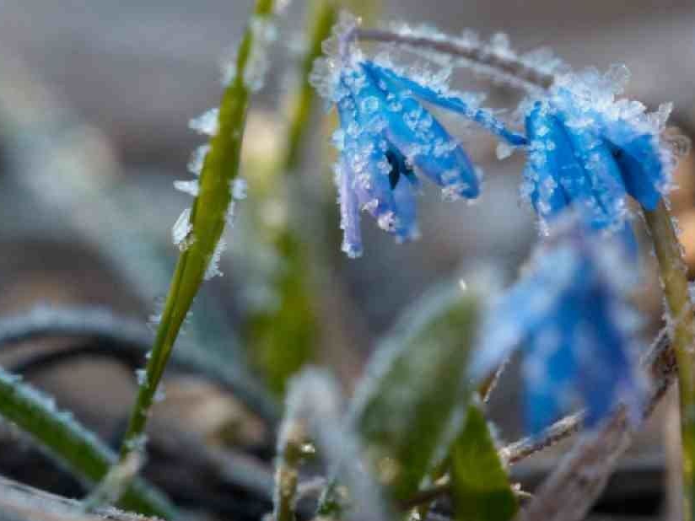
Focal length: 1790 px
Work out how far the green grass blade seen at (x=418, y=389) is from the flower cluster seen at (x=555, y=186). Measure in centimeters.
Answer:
approximately 2.4 centimeters
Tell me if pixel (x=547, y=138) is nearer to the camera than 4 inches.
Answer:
nope
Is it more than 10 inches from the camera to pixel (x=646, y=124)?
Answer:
nope
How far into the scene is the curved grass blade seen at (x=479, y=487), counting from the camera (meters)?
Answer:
approximately 0.132 meters
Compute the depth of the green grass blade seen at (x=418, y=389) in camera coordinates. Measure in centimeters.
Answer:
approximately 12.5 centimeters
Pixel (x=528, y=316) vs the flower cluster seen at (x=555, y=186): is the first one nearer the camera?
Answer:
yep
